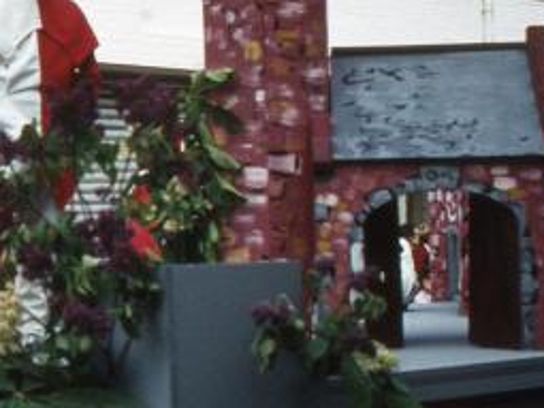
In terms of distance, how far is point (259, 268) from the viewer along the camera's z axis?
284 centimetres

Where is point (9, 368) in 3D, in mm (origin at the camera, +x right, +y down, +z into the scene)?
(-448, 281, 2719)

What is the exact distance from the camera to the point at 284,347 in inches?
110

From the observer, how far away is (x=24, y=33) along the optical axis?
4.26 m

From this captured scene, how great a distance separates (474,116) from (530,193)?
0.23 meters

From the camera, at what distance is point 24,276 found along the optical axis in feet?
9.02

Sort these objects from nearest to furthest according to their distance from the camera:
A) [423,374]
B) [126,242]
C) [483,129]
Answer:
[126,242] < [423,374] < [483,129]

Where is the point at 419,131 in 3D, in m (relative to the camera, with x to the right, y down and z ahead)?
(0.35, -0.17, 3.85)

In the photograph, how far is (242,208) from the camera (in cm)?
345

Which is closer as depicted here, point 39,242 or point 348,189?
point 39,242

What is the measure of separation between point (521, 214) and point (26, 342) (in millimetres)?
1487

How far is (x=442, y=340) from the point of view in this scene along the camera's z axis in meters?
4.41

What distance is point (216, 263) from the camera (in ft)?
9.24

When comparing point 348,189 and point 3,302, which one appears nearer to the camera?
point 3,302

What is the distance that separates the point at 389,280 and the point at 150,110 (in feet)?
6.01

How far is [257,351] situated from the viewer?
2762 millimetres

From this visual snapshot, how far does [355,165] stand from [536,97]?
0.54 m

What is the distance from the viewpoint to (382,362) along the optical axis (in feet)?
9.57

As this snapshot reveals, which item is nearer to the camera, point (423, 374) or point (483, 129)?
point (423, 374)

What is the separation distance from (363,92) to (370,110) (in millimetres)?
69

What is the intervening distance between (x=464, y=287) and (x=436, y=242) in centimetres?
120

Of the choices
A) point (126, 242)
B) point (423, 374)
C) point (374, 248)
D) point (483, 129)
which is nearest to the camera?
point (126, 242)

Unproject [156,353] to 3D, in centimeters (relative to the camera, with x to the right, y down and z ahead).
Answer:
(-19, 25, 271)
